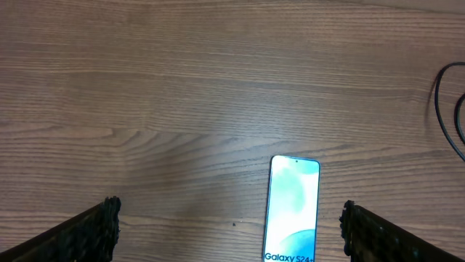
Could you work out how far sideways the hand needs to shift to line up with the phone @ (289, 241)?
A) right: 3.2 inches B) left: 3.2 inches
A)
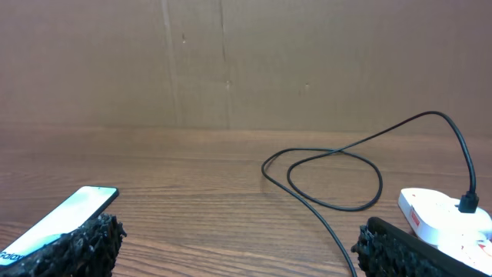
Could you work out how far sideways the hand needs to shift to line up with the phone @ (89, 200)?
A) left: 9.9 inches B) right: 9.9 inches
A)
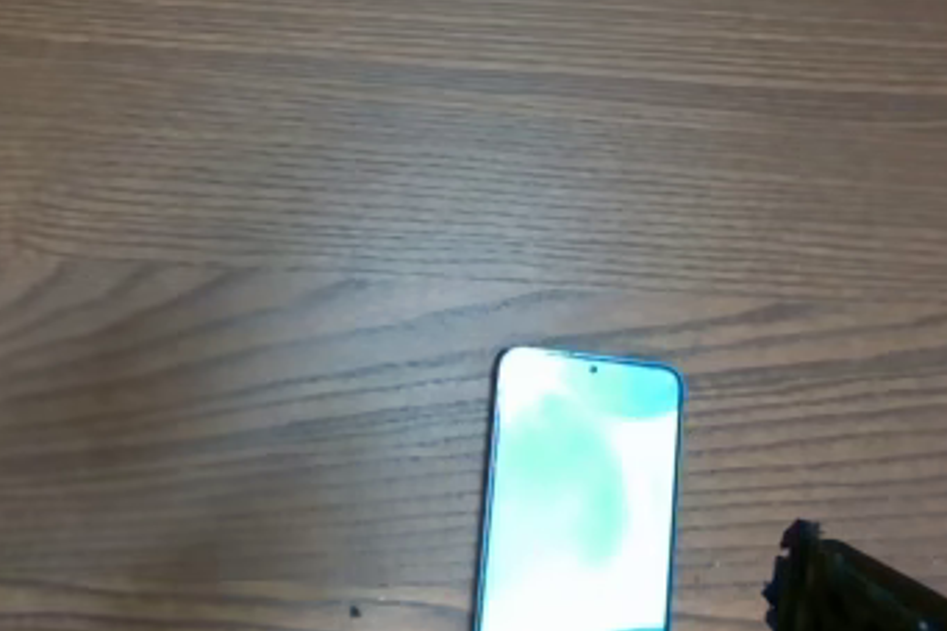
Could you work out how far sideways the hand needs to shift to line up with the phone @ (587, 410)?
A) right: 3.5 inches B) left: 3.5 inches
A)
